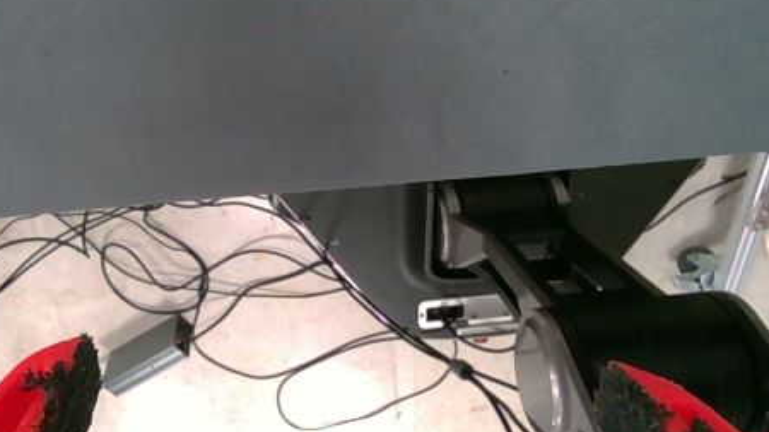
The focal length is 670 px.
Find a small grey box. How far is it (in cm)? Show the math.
Pixel: (161, 347)
Opposite edges: (137, 336), (157, 372)
Size in the image = √((157 - 137)² + (372 - 336)²) = 41 px
Physical size ≈ 9.3 cm
Depth = focal length · physical size / size in the image = 670 · 9.3 / 41 = 152.0 cm
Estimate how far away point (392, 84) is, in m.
0.23
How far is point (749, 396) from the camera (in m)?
0.50
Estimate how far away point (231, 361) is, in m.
1.50
